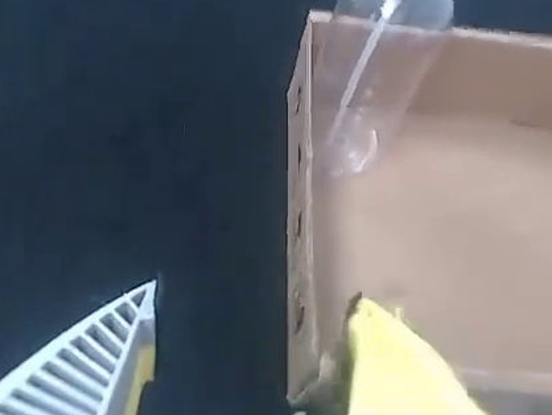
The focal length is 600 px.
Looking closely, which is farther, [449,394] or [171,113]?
[171,113]

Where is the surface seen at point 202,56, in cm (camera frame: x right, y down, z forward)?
(-3.7, -7.6, 29.5)

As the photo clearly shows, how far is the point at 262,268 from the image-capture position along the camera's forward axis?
9.78 inches

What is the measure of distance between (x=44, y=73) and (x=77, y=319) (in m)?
0.122

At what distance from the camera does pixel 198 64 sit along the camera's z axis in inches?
11.52

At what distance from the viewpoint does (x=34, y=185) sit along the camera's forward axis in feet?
0.809

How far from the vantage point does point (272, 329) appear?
23.8cm

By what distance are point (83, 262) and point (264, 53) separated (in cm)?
14.1

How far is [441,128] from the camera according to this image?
0.997ft

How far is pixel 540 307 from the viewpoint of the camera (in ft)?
0.874

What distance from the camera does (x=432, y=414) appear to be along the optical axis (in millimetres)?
89

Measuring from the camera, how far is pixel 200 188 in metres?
0.260

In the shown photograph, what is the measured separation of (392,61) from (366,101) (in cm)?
2.4

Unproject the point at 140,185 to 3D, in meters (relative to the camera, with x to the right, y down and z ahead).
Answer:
(-0.059, -0.009, 0.256)

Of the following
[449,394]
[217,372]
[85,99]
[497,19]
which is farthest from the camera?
[497,19]

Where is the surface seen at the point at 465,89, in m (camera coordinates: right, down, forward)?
(0.089, -0.056, 0.293)

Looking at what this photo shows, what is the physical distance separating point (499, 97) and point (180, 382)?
199mm

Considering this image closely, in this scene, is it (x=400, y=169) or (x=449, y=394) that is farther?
(x=400, y=169)

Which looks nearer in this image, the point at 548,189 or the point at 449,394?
the point at 449,394

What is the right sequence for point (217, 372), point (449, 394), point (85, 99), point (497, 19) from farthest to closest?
point (497, 19)
point (85, 99)
point (217, 372)
point (449, 394)

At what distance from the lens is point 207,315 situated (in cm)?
23.6

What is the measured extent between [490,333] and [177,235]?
0.134 metres

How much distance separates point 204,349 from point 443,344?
0.096 metres
